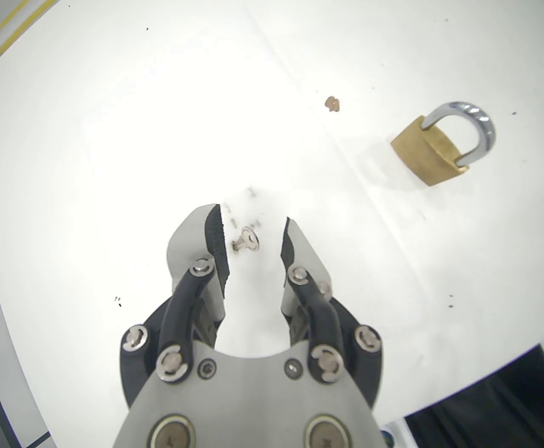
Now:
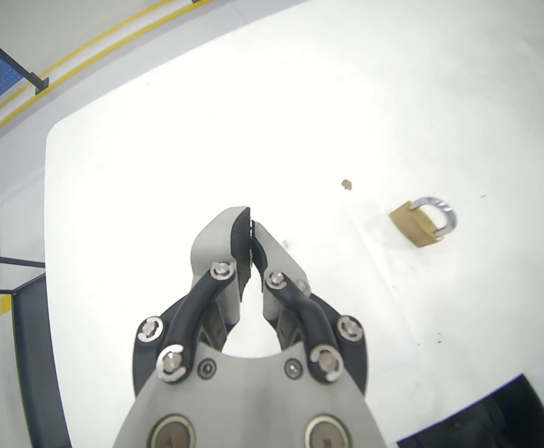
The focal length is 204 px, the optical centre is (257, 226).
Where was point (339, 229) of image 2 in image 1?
[323, 168]
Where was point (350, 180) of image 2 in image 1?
[337, 98]
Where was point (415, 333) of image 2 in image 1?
[420, 296]
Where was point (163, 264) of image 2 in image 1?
[104, 234]
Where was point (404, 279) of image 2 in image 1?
[409, 229]
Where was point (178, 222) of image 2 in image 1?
[115, 180]
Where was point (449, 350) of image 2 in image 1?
[462, 313]
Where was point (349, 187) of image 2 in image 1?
[336, 108]
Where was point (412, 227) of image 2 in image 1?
[424, 155]
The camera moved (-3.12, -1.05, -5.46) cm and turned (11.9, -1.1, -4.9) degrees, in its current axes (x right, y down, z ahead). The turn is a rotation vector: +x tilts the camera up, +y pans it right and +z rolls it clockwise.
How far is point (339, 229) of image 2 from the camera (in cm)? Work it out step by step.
Match in image 1: (323, 168)
Lens distortion: small
Corrected for the turn = (323, 168) rotated by (-11.9, 1.1, 4.9) degrees = (328, 217)
Shift in y = 217 - 229 = -12 px
Pixels from centre = 217 - 226 = -9 px
Depth = (focal length * move down - pixels from centre * move ahead) / shift = (204 * (-1.05) - (-9) * (-5.46)) / (-12) = (-214.2 - 49.14) / (-12) = -263.34 / (-12) = 21.9 cm
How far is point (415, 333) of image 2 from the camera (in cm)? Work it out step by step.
Match in image 1: (420, 296)
Lens distortion: too large to triangulate
Depth: about 18.3 cm
